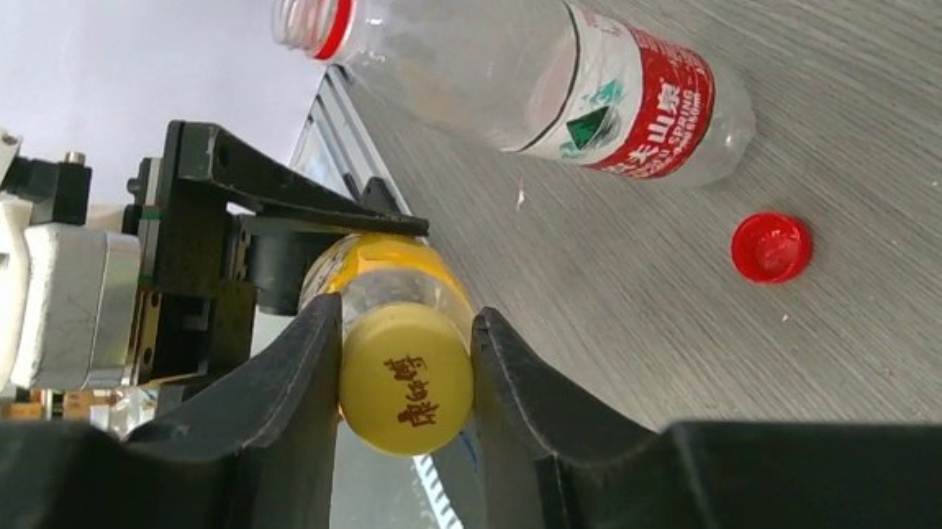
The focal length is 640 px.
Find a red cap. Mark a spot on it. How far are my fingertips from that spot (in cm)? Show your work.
Where the fingertips would meet: pixel (408, 314), depth ≈ 14.9 cm
Red cap: pixel (772, 241), depth ≈ 28.8 cm
Ahead = object depth - fingertip depth = 28.8 - 14.9 = 13.9 cm
Right of the fingertips ≈ 16.2 cm
Down from the fingertips ≈ -1.6 cm
Total distance = √(ahead² + right² + down²) = √(13.9² + 16.2² + (-1.6)²) = 21.4 cm
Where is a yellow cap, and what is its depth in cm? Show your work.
Pixel: (405, 393)
Opposite edges: (406, 303), (406, 454)
Size in the image = 454 - 303 = 151 px
True size ≈ 3.1 cm
Depth = focal length · true size / size in the image = 640 · 3.1 / 151 = 13.1 cm
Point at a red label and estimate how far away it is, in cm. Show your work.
Pixel: (674, 113)
Opposite edges: (638, 178), (678, 46)
Size in the image = √((678 - 638)² + (178 - 46)²) = 138 px
True size ≈ 5.8 cm
Depth = focal length · true size / size in the image = 640 · 5.8 / 138 = 26.9 cm
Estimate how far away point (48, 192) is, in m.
0.164
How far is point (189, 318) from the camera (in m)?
0.255
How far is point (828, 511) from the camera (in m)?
0.031
